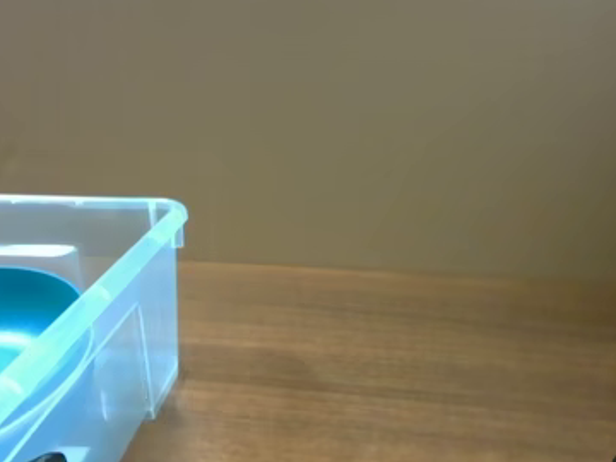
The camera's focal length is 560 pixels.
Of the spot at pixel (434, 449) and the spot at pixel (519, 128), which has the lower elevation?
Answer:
The spot at pixel (434, 449)
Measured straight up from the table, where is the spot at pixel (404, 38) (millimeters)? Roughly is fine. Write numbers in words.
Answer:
Two hundred forty-four millimetres
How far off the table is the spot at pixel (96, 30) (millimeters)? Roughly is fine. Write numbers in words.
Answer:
Two hundred forty-eight millimetres
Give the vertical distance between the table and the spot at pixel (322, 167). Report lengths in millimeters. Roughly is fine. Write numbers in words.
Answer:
One hundred sixteen millimetres
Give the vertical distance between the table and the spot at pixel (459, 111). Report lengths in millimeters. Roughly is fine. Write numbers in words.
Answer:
One hundred seventy-eight millimetres
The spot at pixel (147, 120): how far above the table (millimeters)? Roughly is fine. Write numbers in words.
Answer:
One hundred sixty millimetres
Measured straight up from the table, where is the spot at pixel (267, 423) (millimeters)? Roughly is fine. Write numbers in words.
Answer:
Zero millimetres
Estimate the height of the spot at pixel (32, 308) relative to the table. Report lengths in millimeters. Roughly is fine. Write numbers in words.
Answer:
Sixty-five millimetres
